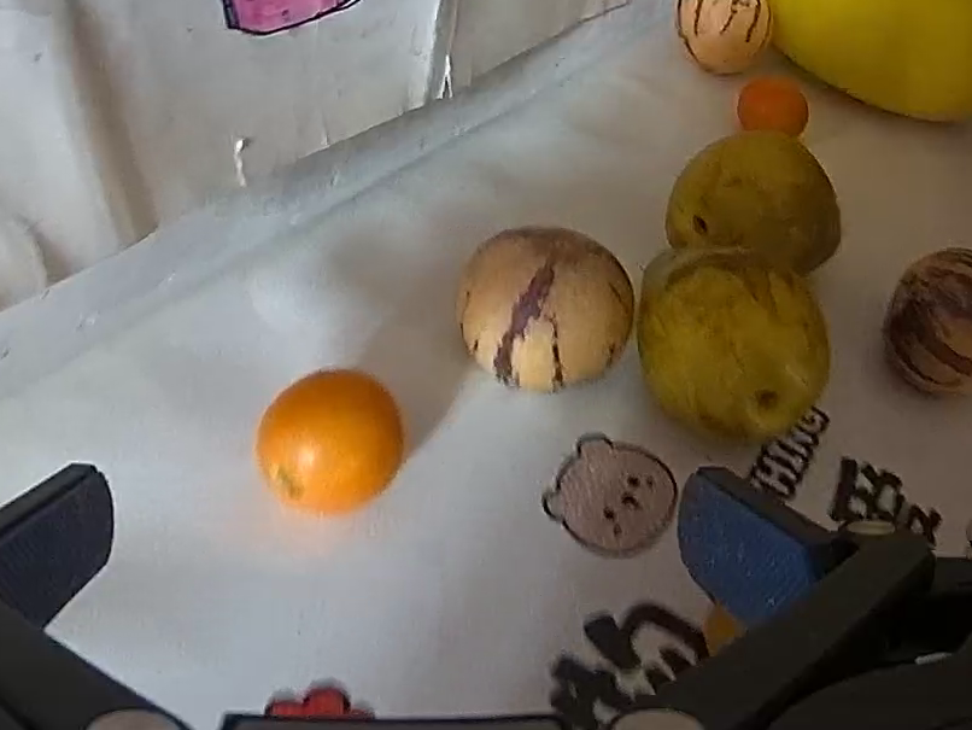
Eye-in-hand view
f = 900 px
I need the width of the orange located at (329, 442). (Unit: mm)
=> 34 mm
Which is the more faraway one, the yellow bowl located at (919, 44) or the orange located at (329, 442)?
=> the yellow bowl
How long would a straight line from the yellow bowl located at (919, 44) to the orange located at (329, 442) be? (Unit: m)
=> 0.362 m
